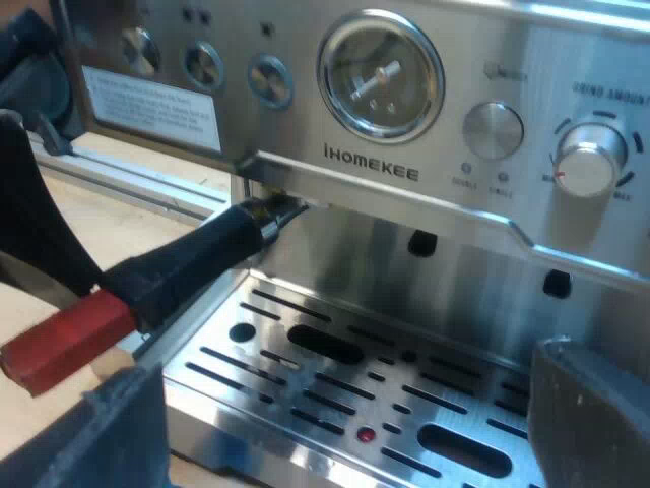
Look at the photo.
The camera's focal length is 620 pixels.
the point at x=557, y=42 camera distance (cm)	18.2
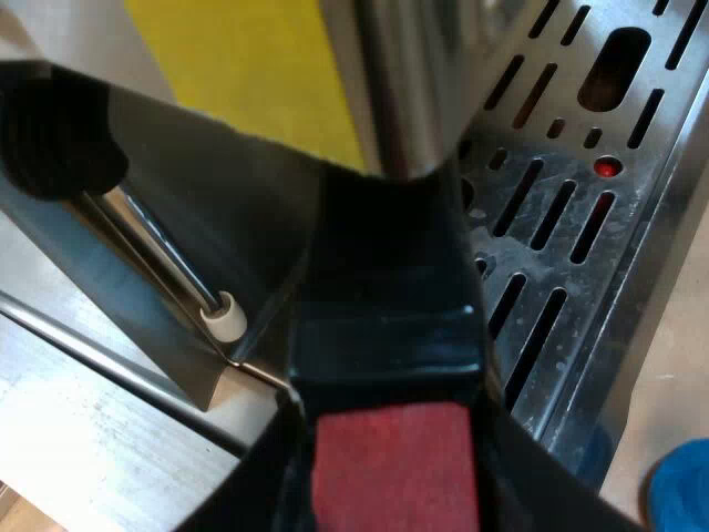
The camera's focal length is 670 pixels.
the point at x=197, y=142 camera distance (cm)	20.3
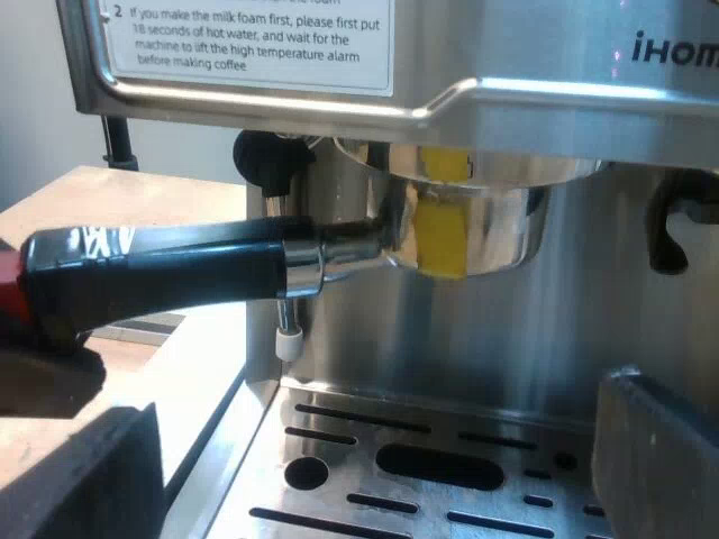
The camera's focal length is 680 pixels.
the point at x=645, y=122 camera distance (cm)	15.1
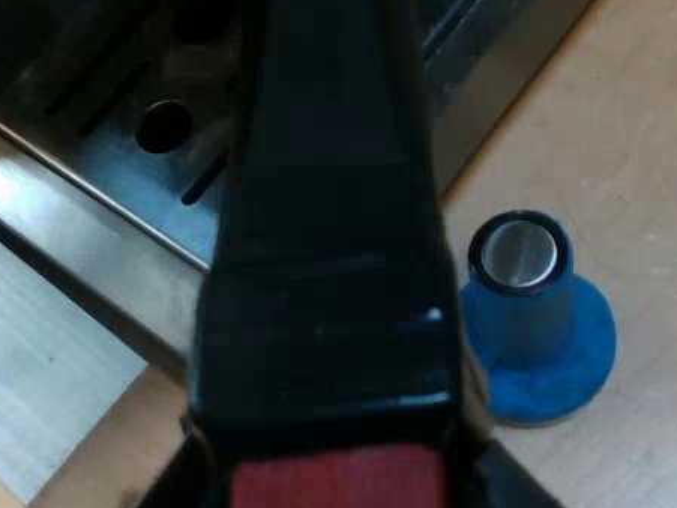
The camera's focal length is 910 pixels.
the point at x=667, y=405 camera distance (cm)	26.9
